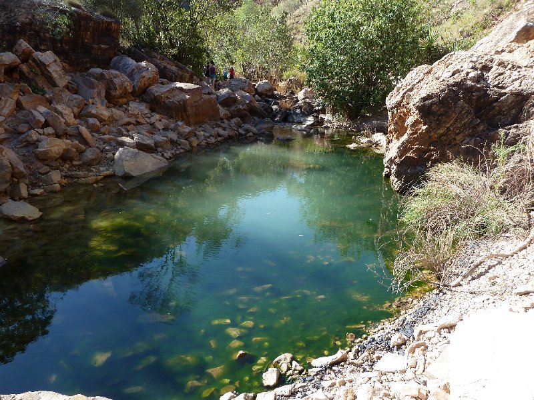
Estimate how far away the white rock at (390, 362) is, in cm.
439.5
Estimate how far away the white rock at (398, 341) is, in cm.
504.7
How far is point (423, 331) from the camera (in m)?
4.95
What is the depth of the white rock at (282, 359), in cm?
502.0
